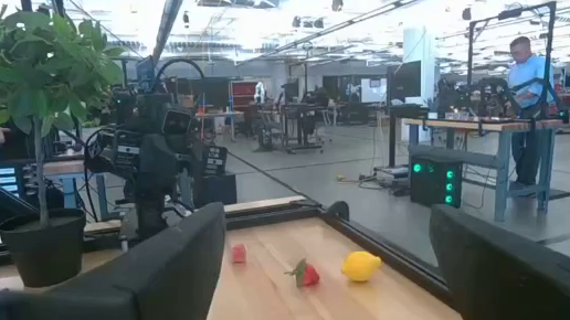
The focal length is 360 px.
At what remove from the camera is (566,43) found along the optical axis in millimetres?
4368

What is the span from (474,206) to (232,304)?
3623mm

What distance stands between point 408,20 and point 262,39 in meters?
2.046

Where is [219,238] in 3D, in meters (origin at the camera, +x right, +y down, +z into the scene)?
(-0.020, 0.024, 0.106)

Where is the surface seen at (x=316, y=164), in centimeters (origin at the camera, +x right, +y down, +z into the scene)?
(45.7, 7.5, 519.2)

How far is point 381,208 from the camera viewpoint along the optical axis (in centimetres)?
369.9

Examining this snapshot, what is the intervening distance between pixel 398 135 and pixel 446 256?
492.4 centimetres

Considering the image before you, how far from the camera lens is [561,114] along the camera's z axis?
10.919ft

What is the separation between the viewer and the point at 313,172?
4.995 m

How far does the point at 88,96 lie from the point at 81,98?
0.035 ft

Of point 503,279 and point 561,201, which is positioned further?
point 561,201

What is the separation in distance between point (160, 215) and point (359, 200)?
3.464 meters

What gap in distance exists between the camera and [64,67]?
19.82 inches

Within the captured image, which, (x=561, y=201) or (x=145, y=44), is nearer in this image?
(x=561, y=201)

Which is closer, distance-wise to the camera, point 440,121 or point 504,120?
point 504,120

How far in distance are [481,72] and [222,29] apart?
3.364 m

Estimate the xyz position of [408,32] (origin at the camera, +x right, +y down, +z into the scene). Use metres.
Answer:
(1.623, -1.678, 4.713)

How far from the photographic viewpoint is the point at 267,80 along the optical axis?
525.2 centimetres

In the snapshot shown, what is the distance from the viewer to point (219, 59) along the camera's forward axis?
16.848 ft

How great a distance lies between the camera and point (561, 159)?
467.7 cm

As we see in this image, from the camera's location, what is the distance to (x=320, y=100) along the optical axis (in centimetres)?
528.4

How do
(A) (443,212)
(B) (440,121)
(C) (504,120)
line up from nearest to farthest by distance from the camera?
(A) (443,212) < (C) (504,120) < (B) (440,121)

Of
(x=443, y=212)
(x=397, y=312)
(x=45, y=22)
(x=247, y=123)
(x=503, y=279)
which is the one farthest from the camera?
(x=247, y=123)
